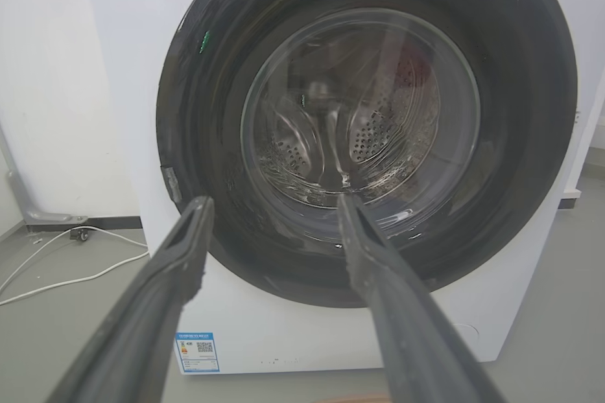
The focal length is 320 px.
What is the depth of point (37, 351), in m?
0.698
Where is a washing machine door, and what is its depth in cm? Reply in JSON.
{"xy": [523, 124], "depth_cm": 36.8}
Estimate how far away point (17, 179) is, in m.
1.039
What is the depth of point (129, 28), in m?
0.351
